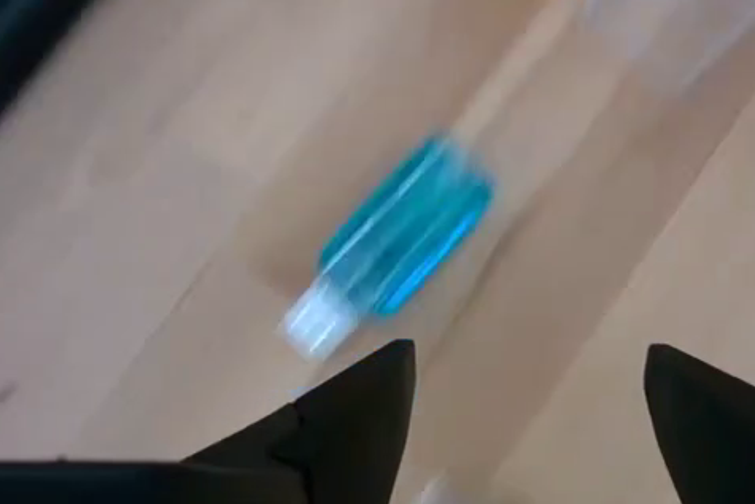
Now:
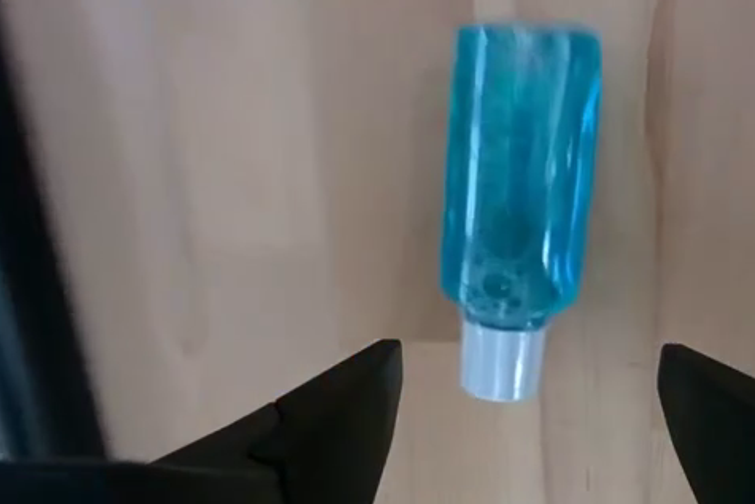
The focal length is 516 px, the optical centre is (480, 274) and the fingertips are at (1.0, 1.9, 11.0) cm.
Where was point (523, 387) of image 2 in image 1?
[318, 349]
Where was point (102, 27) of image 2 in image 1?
out of view
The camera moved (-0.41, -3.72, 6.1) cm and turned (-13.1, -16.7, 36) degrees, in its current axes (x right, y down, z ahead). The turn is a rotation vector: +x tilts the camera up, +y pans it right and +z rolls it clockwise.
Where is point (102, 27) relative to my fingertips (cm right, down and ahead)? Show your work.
Same point in image 1: out of view, so can't triangulate
Estimated depth ≈ 14.5 cm
Right of the camera ≈ -10.8 cm
Down from the camera ≈ -7.0 cm
From the fingertips = (right, down, depth) − fingertips = (-10.8, -7.0, 14.5) − (1.0, 1.9, 11.0) = (-11.8, -8.9, 3.5) cm
Between the fingers? no
